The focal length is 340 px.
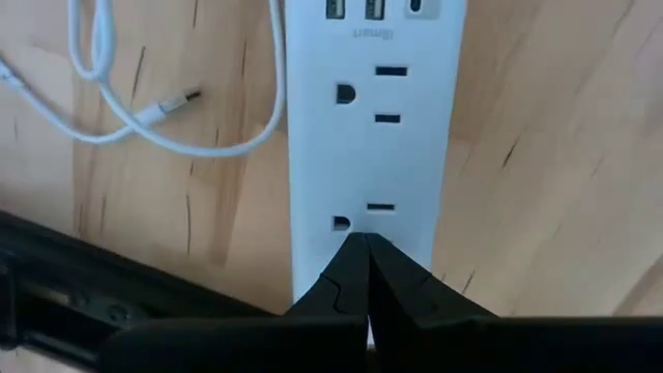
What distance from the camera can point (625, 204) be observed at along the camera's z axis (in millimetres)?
136

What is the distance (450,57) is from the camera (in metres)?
0.086

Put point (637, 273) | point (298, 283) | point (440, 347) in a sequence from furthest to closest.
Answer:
1. point (637, 273)
2. point (298, 283)
3. point (440, 347)

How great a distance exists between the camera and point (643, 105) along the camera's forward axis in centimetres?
12.4

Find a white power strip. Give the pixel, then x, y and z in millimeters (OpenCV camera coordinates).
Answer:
(365, 145), at (9, -12, 93)

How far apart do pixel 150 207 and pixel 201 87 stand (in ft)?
0.228

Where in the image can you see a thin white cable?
[155, 109]

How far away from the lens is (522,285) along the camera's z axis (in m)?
0.153

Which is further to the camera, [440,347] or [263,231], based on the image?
[263,231]

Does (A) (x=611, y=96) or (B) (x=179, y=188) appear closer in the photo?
(A) (x=611, y=96)

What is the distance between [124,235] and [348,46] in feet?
0.534

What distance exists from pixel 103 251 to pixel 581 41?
0.242 m

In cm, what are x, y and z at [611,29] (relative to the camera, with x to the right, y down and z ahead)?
(9.9, -5.7, 11.9)

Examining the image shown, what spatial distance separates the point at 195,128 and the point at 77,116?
6.4 centimetres

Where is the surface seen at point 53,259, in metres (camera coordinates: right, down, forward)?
(-0.147, 0.037, 0.173)

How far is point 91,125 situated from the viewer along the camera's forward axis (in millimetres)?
164

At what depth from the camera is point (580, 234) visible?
142 mm

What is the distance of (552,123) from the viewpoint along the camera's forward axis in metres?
0.131

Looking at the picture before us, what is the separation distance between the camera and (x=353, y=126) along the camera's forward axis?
92 mm
